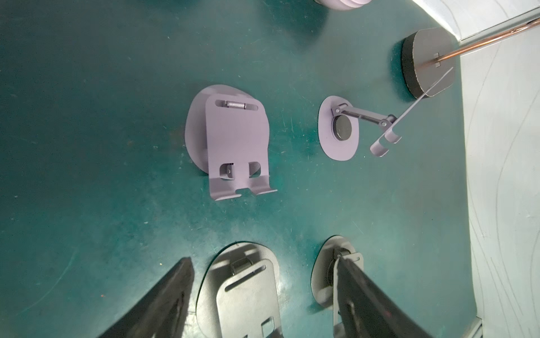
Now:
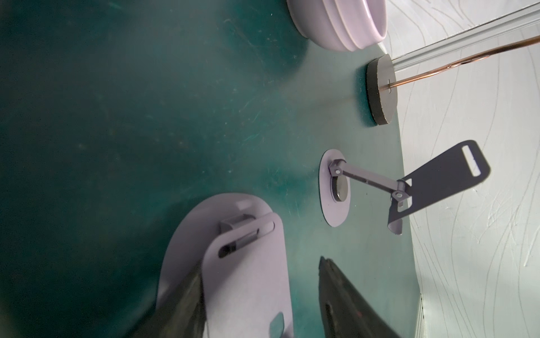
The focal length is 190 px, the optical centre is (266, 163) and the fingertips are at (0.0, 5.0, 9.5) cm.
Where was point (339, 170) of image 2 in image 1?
[338, 109]
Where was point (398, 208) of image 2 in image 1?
[384, 136]
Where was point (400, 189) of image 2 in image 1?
[387, 120]
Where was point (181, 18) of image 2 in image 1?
out of view
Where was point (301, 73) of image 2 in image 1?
[320, 38]
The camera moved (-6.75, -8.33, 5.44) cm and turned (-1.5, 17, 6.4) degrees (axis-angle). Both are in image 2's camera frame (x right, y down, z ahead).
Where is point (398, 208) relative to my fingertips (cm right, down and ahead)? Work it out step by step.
In image 1: (384, 136)
Lens distortion: small
Without the rotation = (384, 136) rotated by (1.5, -17, -6.4) degrees = (313, 126)
Parallax in x = 313 − 398 = -85 px
Pixels from centre = 313 − 266 = 47 px
Depth = (focal length × move right − pixels from centre × move ahead) ÷ parallax = (190 × (-6.75) − 47 × 5.44) ÷ (-85) = (-1282.5 − 255.68) ÷ (-85) = -1538.18 ÷ (-85) = 18.1 cm
Right of the camera ≈ 12.6 cm
Down from the camera ≈ 4.1 cm
Offset = (right, down, depth) − fingertips = (12.6, 4.1, 18.1) − (0.0, 5.0, 9.5) = (12.6, -0.9, 8.6) cm
Would the fingertips close on that exact spot? no
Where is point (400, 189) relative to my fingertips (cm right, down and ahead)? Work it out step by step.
In image 1: (387, 120)
Lens distortion: small
Without the rotation = (387, 120) rotated by (1.5, -17, -6.4) degrees = (314, 112)
Parallax in x = 314 − 400 = -86 px
Pixels from centre = 314 − 266 = 48 px
Depth = (focal length × move right − pixels from centre × move ahead) ÷ parallax = (190 × (-6.75) − 48 × 5.44) ÷ (-86) = (-1282.5 − 261.12) ÷ (-86) = -1543.62 ÷ (-86) = 17.9 cm
Right of the camera ≈ 12.7 cm
Down from the camera ≈ 2.3 cm
Offset = (right, down, depth) − fingertips = (12.7, 2.3, 17.9) − (0.0, 5.0, 9.5) = (12.7, -2.7, 8.4) cm
Would the fingertips close on that exact spot? no
